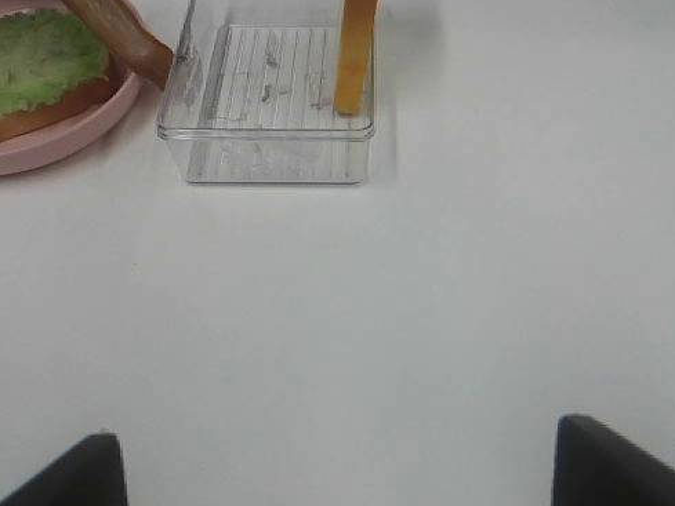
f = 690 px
[request] how far till the fingertips are even with the cheese at <352, 15>
[1] 70 centimeters
[2] 275 centimeters
[3] 138 centimeters
[4] 35 centimeters
[reply] [4]
[request] What up/down adjustment of the end effector, in its own frame, centers it on the cheese at <352, 15>?
[1] up by 8 centimeters
[2] down by 8 centimeters
[reply] [1]
[request] how far left-right is the cheese at <352, 15> relative to the hand
[1] right by 2 centimeters
[2] left by 2 centimeters
[reply] [1]
